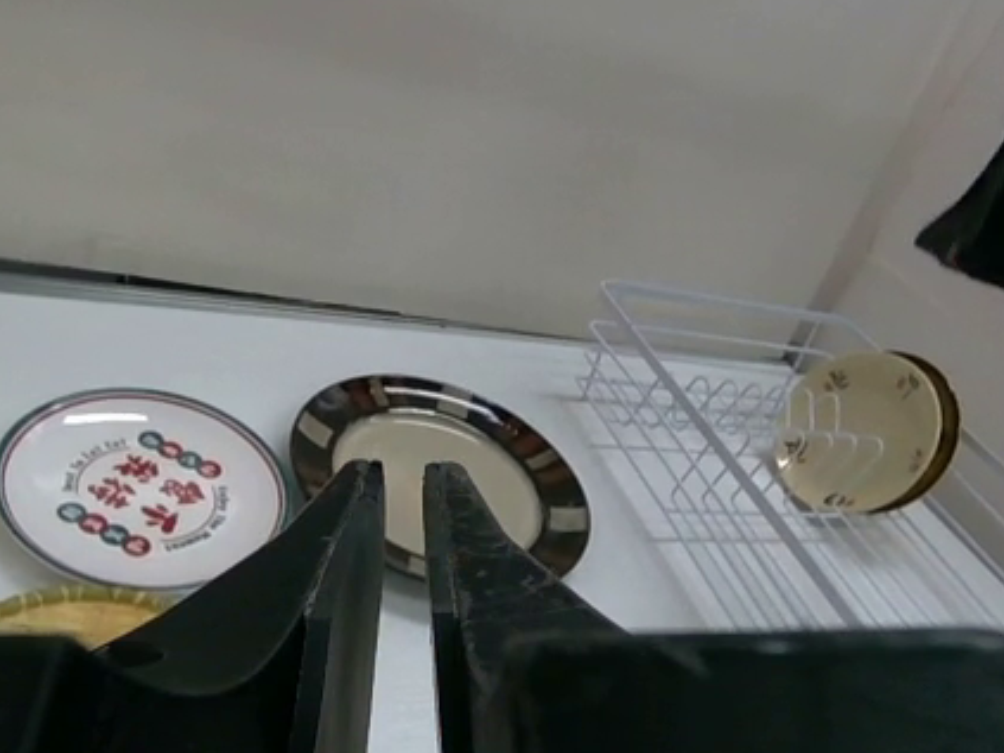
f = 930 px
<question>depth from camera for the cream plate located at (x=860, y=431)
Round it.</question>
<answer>about 0.81 meters</answer>
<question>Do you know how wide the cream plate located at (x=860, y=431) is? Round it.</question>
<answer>about 0.14 meters</answer>
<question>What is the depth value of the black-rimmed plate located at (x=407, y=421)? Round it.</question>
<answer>about 0.72 meters</answer>
